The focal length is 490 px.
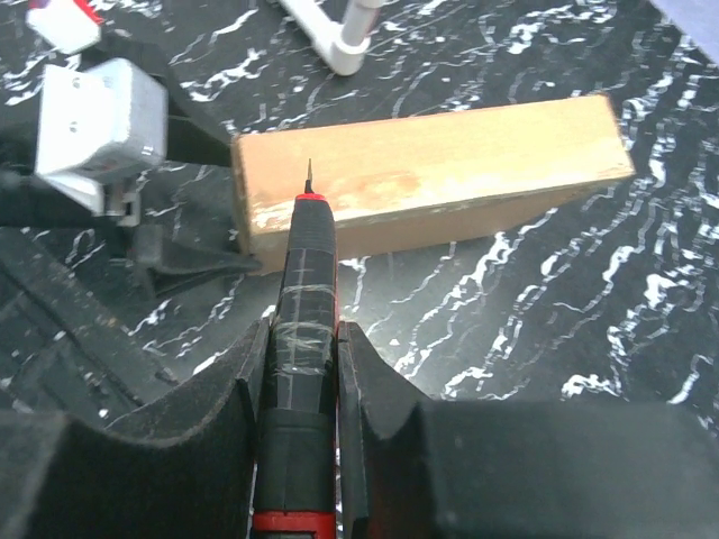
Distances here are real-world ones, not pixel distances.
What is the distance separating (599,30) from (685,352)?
383 millimetres

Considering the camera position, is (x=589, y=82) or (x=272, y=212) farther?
(x=589, y=82)

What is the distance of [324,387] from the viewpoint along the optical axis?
0.386 feet

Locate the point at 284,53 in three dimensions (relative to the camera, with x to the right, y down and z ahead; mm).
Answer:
(-78, -223, 498)

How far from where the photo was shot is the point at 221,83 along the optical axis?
47.7 cm

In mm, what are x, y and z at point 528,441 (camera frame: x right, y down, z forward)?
(11, 12, 33)

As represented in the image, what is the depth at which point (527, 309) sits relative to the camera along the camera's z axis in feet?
1.669

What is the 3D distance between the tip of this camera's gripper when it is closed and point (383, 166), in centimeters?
17.2

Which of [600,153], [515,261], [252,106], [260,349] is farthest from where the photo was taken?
[515,261]

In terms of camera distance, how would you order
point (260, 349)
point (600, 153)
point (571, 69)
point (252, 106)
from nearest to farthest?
point (260, 349), point (600, 153), point (252, 106), point (571, 69)

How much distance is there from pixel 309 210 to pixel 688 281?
21.44 inches

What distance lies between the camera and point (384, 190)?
294 mm

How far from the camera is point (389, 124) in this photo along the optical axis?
304mm

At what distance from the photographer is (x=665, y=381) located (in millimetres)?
531

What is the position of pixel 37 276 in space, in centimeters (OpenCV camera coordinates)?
(-28.5, 0.6, 41.1)

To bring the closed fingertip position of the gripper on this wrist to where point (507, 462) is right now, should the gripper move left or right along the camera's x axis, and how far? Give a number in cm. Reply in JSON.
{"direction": "right", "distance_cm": 2.7}

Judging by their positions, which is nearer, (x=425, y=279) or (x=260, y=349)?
(x=260, y=349)

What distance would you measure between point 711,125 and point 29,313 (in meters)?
0.768

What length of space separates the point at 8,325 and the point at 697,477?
490mm

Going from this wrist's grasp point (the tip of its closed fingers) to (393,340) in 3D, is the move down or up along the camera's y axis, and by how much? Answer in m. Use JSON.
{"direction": "down", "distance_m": 0.049}

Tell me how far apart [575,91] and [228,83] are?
0.389m

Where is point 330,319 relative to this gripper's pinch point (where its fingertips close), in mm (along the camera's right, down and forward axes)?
(9, -6, -16)

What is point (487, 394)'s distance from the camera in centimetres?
48.2

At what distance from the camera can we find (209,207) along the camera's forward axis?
45.3cm

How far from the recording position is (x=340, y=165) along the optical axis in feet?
0.955

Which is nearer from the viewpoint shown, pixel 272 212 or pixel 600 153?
pixel 272 212

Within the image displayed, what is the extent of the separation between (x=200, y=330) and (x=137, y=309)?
0.192 feet
